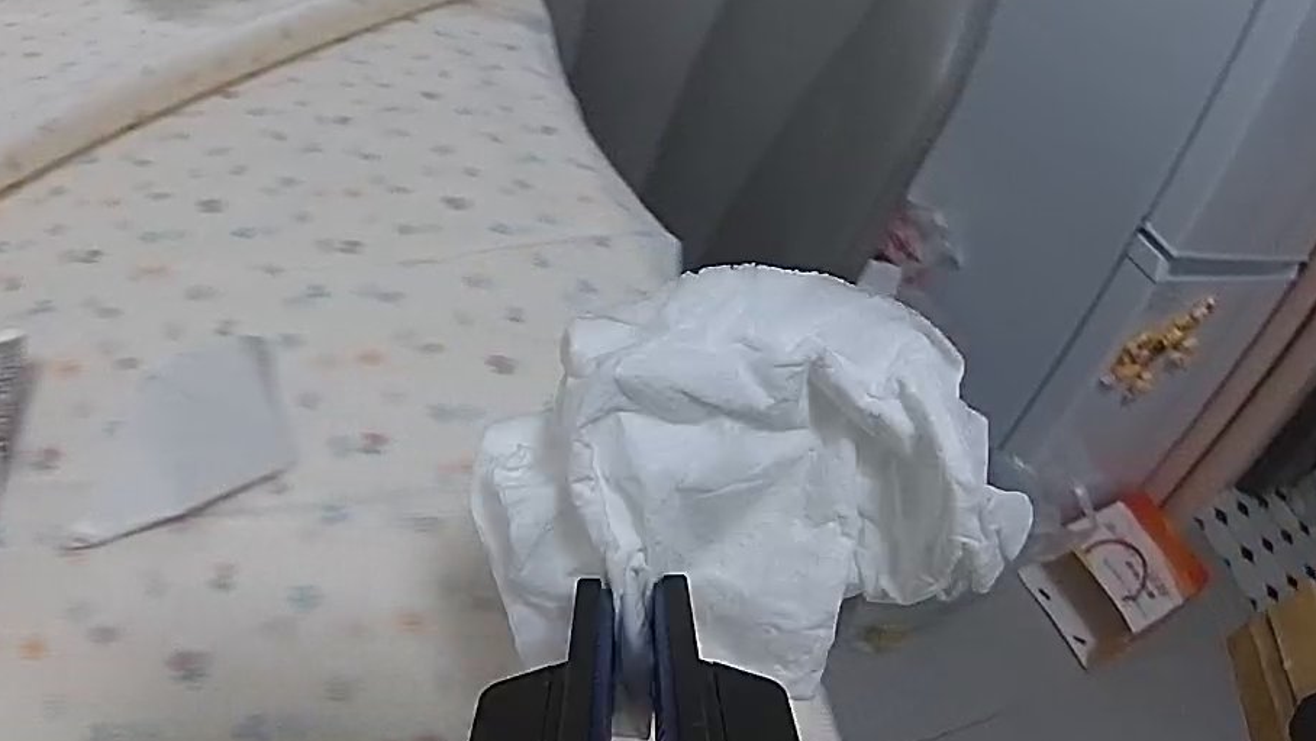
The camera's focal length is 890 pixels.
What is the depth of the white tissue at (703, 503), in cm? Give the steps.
Actual span ≈ 7.0 cm
Endpoints: (499, 586), (959, 400)
Span in the image = √((959 - 499)² + (586 - 400)²) = 496 px
Distance from the camera = focal length · actual span / span in the image = 890 · 7.0 / 496 = 12.6 cm
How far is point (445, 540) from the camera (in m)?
0.212
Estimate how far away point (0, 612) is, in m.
0.163
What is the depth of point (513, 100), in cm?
39.0
